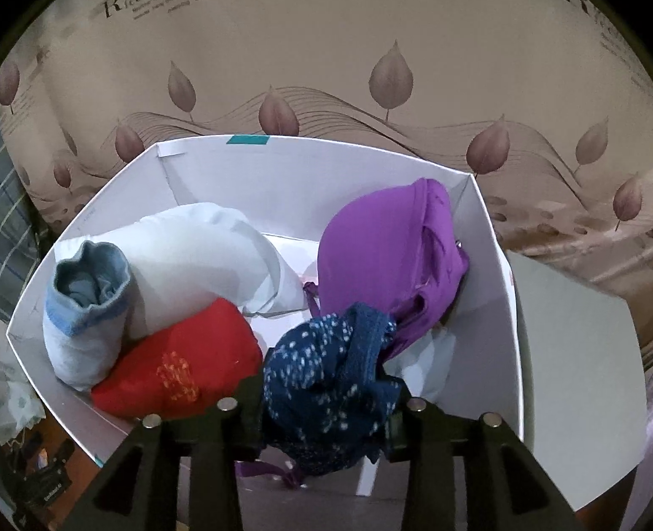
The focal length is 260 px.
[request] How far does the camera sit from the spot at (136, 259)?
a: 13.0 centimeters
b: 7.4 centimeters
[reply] a
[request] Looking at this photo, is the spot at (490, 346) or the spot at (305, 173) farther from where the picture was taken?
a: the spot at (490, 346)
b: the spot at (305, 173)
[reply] b
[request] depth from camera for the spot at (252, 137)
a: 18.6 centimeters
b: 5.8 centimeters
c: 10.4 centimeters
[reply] a
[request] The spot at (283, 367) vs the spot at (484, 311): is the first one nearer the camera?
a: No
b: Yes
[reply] b
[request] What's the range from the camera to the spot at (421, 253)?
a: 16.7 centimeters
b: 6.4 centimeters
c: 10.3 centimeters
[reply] c
